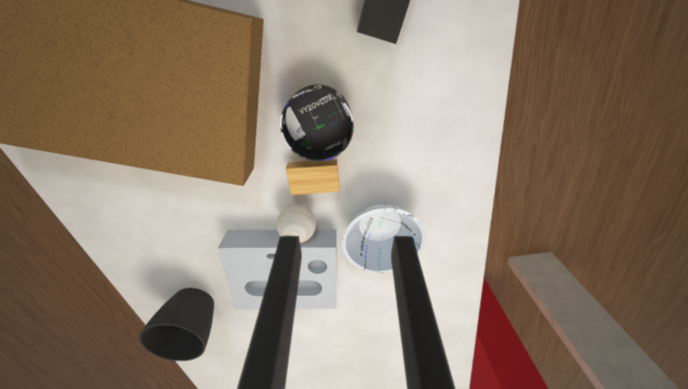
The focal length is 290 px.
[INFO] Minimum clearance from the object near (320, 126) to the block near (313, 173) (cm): 1.1 centimeters
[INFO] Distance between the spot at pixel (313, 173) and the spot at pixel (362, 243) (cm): 10.8 centimeters
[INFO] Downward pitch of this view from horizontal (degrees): 59 degrees
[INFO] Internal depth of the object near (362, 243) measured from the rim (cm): 3.3 centimeters
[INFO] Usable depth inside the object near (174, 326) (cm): 6.0 centimeters
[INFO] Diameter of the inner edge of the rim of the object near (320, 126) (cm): 6.3 centimeters
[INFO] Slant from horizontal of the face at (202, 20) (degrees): 0 degrees
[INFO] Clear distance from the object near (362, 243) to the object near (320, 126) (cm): 6.4 centimeters
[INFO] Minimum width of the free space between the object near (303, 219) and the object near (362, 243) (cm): 3.2 centimeters
